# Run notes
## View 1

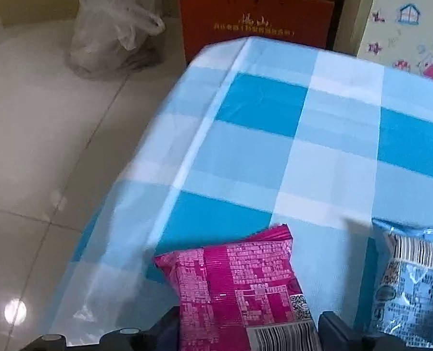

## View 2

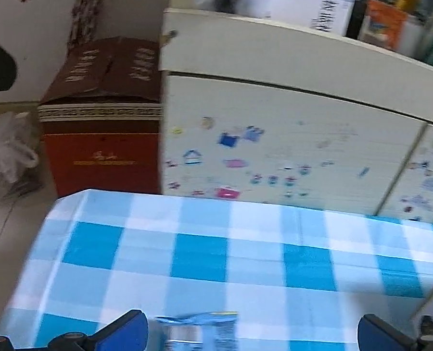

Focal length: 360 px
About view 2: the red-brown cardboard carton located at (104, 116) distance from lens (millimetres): 534
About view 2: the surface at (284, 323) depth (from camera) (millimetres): 291
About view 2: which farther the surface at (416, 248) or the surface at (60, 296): surface at (416, 248)
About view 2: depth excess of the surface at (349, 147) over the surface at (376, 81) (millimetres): 50
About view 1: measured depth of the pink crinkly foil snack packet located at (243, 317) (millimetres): 132
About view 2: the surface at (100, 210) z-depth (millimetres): 375
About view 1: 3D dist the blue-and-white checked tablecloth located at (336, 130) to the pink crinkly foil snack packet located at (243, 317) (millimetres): 146
